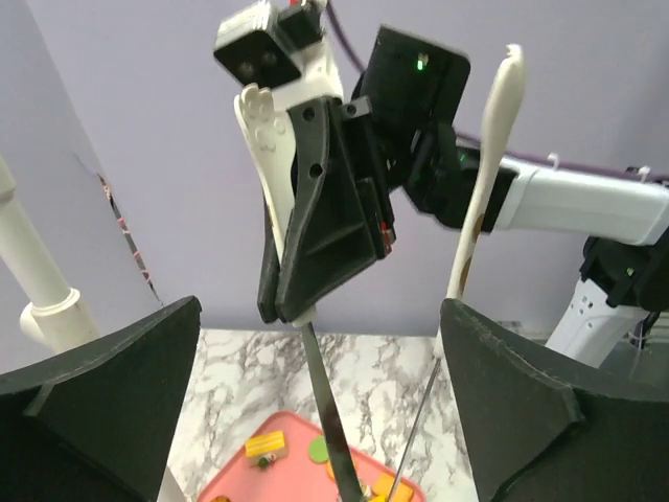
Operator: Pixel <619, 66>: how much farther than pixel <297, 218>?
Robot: The camera's distance to pixel <619, 66> is greater than its distance to pixel <297, 218> by 36.4 centimetres.
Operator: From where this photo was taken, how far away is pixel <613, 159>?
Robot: Looking through the camera, pixel <613, 159> is about 65.1 centimetres away.
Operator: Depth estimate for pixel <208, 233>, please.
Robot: Pixel <208, 233> appears at a camera distance of 87.0 centimetres.
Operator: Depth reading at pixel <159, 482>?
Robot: The distance from the camera to pixel <159, 482> is 11.4 centimetres.
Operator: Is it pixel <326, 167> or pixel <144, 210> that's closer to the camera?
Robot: Of pixel <144, 210> and pixel <326, 167>, the one nearer the lens is pixel <326, 167>.
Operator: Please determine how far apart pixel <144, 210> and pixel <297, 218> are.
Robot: Between pixel <144, 210> and pixel <297, 218>, the distance is 75.9 centimetres.
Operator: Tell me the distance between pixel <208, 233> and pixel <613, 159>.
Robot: The 3D distance between pixel <208, 233> and pixel <613, 159> comes to 75.7 centimetres.
